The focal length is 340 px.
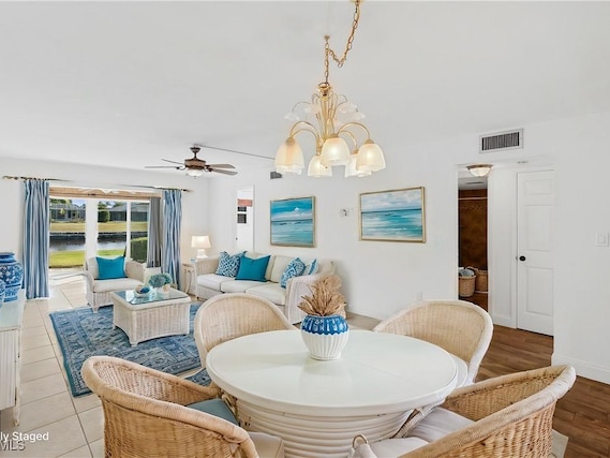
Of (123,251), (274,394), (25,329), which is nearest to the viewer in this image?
(274,394)

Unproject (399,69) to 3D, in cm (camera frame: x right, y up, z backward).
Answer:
(60, 102, -217)

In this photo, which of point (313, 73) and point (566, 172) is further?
point (566, 172)

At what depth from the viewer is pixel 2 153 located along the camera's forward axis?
475 centimetres

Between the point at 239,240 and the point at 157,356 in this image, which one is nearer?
the point at 157,356

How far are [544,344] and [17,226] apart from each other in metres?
7.47

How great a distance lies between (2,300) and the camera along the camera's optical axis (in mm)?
2389

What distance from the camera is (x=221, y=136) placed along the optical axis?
382 centimetres

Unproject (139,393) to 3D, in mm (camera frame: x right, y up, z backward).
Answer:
(-704, -698, -1406)

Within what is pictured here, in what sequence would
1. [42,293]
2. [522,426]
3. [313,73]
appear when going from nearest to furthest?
[522,426]
[313,73]
[42,293]

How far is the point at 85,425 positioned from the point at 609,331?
164 inches

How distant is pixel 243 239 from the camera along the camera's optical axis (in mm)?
6952

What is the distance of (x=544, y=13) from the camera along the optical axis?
5.33 feet

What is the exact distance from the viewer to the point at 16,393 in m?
2.14

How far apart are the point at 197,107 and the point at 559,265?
143 inches

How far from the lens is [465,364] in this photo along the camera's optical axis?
180 cm

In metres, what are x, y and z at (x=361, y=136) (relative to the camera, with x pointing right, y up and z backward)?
(0.62, 1.01, -3.69)

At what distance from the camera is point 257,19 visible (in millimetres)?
1628

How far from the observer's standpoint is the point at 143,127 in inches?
135

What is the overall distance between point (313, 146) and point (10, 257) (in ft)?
11.2

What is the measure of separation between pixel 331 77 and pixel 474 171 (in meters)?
2.73

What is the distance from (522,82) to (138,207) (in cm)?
663
